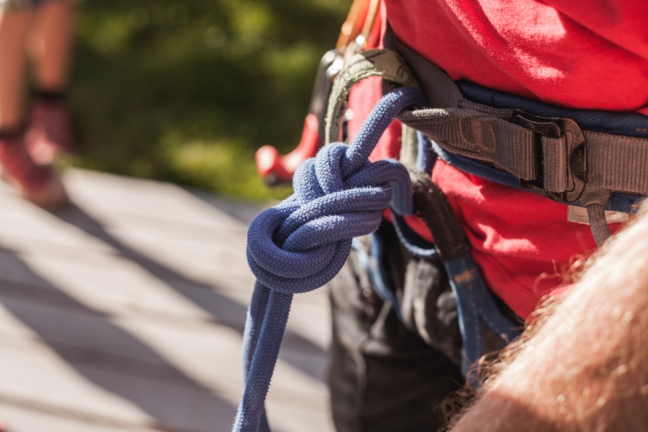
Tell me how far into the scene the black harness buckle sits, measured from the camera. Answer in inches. 27.5 inches
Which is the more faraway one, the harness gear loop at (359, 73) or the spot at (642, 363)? the harness gear loop at (359, 73)
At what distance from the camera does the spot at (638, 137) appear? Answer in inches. 26.8 inches
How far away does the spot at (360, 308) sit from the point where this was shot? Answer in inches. 39.1 inches
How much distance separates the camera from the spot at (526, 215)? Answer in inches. 29.5 inches
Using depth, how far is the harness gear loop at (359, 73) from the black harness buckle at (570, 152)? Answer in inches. 6.5 inches
